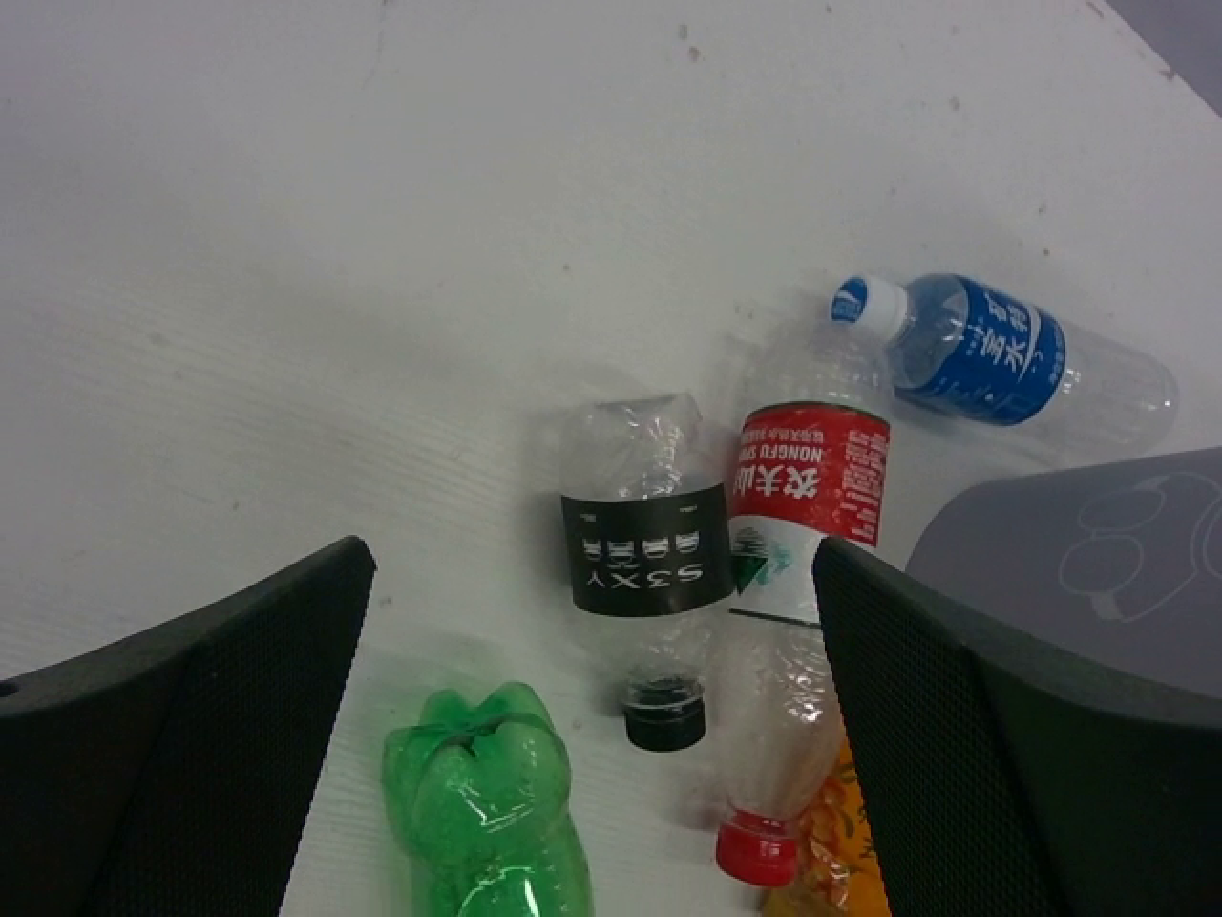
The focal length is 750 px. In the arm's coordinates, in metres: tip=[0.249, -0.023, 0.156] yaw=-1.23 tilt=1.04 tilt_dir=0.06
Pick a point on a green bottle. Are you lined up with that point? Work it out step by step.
Green bottle: pixel (487, 805)
Going straight down, the gripper lands at: (428, 578)
Error right in the image ≈ 0.009 m
Error up in the image ≈ -0.068 m
Image right, in the arm's axes = (cos(yaw), sin(yaw)) = (cos(-1.23), sin(-1.23)) = (0.334, -0.942)
Image up, in the arm's axes = (-sin(yaw), cos(yaw)) = (0.942, 0.334)
Move = error right · image right + error up · image up = 0.009 · (0.334, -0.942) + (-0.068) · (0.942, 0.334) = (-0.061, -0.031) m
New position = tip + move = (0.249, -0.023) + (-0.061, -0.031) = (0.188, -0.054) m
Distance to move = √((-0.061)² + (-0.031)²) = 0.068 m
Lined up (within 0.02 m)? 0.068 ≥ 0.02, so no
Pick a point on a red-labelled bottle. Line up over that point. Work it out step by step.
Red-labelled bottle: pixel (806, 501)
Going straight down, the gripper lands at: (428, 578)
Error right in the image ≈ 0.133 m
Error up in the image ≈ 0.030 m
Image right, in the arm's axes = (cos(yaw), sin(yaw)) = (cos(-1.23), sin(-1.23)) = (0.334, -0.942)
Image up, in the arm's axes = (-sin(yaw), cos(yaw)) = (0.942, 0.334)
Move = error right · image right + error up · image up = 0.133 · (0.334, -0.942) + 0.030 · (0.942, 0.334) = (0.073, -0.115) m
New position = tip + move = (0.249, -0.023) + (0.073, -0.115) = (0.322, -0.138) m
Distance to move = √(0.073² + (-0.115)²) = 0.136 m
Lined up before the move (within 0.02 m)? 0.136 ≥ 0.02, so no
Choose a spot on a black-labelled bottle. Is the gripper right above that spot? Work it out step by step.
Black-labelled bottle: pixel (648, 554)
Going straight down, the gripper lands at: (428, 578)
Error right in the image ≈ 0.063 m
Error up in the image ≈ 0.008 m
Image right, in the arm's axes = (cos(yaw), sin(yaw)) = (cos(-1.23), sin(-1.23)) = (0.334, -0.942)
Image up, in the arm's axes = (-sin(yaw), cos(yaw)) = (0.942, 0.334)
Move = error right · image right + error up · image up = 0.063 · (0.334, -0.942) + 0.008 · (0.942, 0.334) = (0.029, -0.057) m
New position = tip + move = (0.249, -0.023) + (0.029, -0.057) = (0.278, -0.080) m
Distance to move = √(0.029² + (-0.057)²) = 0.064 m
Lined up (within 0.02 m)? 0.064 ≥ 0.02, so no
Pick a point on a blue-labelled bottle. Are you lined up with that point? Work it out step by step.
Blue-labelled bottle: pixel (991, 352)
Going straight down, the gripper lands at: (428, 578)
Error right in the image ≈ 0.239 m
Error up in the image ≈ 0.102 m
Image right, in the arm's axes = (cos(yaw), sin(yaw)) = (cos(-1.23), sin(-1.23)) = (0.334, -0.942)
Image up, in the arm's axes = (-sin(yaw), cos(yaw)) = (0.942, 0.334)
Move = error right · image right + error up · image up = 0.239 · (0.334, -0.942) + 0.102 · (0.942, 0.334) = (0.176, -0.191) m
New position = tip + move = (0.249, -0.023) + (0.176, -0.191) = (0.425, -0.214) m
Distance to move = √(0.176² + (-0.191)²) = 0.260 m
Lined up (within 0.02 m)? 0.260 ≥ 0.02, so no
